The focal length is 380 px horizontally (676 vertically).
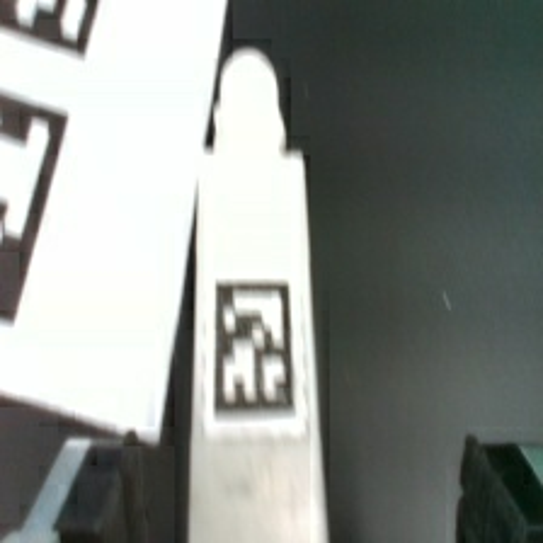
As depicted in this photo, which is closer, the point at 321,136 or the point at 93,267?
the point at 93,267

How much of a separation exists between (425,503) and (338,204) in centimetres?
6.3

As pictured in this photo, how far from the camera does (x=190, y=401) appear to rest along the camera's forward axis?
11.7cm

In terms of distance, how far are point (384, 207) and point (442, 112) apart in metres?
0.04

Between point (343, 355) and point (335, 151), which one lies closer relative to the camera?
point (343, 355)

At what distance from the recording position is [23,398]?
113 mm

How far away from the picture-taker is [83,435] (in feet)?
0.37

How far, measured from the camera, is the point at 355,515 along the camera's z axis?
0.370 feet

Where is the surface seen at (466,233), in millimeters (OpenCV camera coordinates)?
(72, -7, 145)

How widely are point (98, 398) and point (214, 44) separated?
3.54 inches

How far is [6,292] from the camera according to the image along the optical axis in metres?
0.12

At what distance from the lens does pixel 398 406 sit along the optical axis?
12.3 cm

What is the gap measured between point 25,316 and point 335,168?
10.9 cm

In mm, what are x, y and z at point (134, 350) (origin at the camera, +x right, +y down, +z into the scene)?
(-44, 15, 120)

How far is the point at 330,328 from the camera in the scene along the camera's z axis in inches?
5.07

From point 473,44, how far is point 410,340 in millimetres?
93

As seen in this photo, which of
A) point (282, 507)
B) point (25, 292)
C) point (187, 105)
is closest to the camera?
point (282, 507)

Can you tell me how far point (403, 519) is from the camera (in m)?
0.11

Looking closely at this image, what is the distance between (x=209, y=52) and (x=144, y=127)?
3.3cm

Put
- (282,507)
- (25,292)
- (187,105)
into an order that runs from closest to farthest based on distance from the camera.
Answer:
(282,507) → (25,292) → (187,105)

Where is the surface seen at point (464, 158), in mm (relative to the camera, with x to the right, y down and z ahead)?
(76, -25, 155)

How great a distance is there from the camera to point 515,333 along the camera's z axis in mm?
135

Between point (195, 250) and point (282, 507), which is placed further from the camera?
point (195, 250)
